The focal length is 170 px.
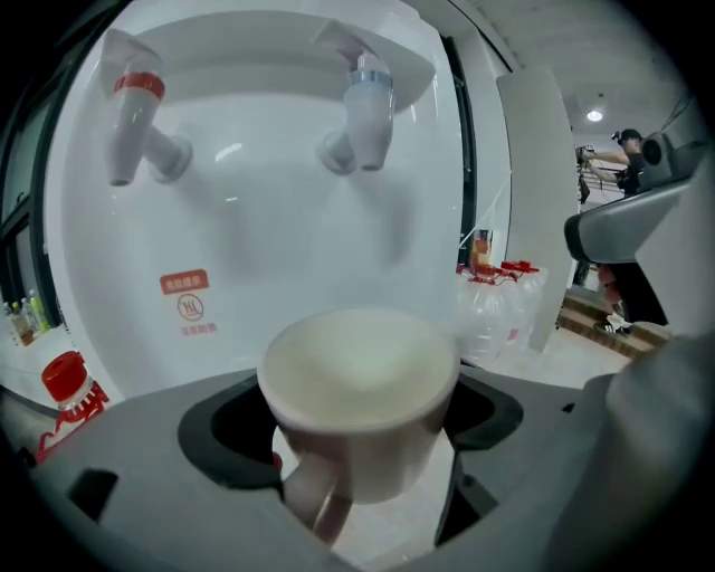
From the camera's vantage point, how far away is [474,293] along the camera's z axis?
1.635 ft

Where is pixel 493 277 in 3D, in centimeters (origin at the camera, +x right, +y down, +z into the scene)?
(47.3, -2.7, 50.1)

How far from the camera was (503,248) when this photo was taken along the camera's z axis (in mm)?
852

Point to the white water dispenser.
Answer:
(268, 189)

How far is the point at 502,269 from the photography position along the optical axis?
0.611 meters

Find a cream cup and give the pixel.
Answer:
[361, 391]

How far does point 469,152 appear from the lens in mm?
868

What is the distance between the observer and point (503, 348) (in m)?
0.489

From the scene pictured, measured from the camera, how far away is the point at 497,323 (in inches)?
18.96

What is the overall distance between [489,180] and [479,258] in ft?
1.843

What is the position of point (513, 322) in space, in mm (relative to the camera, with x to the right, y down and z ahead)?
(562, 135, 478)

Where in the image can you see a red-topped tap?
(139, 117)

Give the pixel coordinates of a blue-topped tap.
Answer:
[363, 113]

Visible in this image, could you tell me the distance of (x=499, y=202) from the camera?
32.69 inches

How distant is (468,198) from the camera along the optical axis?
1.002 m
